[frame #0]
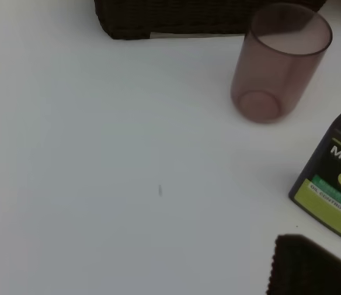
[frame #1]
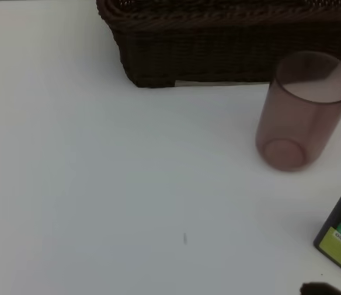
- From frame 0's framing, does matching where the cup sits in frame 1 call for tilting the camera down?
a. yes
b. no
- b. no
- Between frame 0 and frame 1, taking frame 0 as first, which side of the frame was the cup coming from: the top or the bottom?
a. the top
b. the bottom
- a. the top
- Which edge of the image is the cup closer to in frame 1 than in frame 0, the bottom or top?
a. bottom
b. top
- a. bottom
